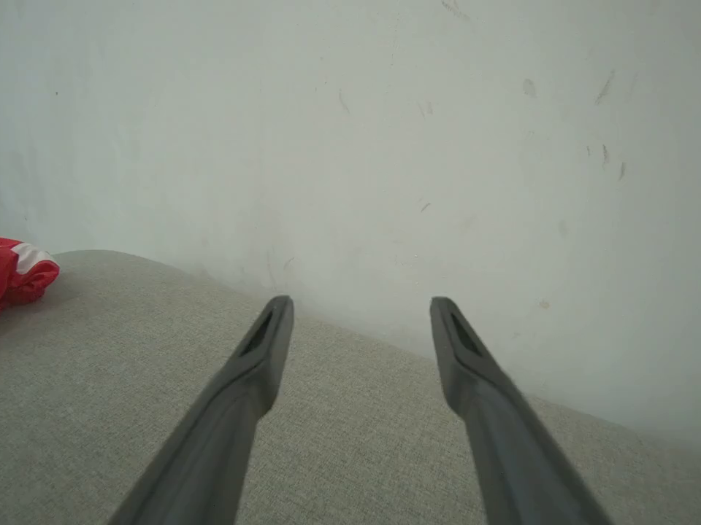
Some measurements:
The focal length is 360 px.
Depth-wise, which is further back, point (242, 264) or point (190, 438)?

Depth comparison of point (242, 264) and point (190, 438): the farther is point (242, 264).

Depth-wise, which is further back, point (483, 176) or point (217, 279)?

Depth comparison of point (483, 176) and point (217, 279): the farther is point (217, 279).

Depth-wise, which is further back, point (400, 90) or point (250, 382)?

Depth comparison of point (400, 90) and point (250, 382): the farther is point (400, 90).

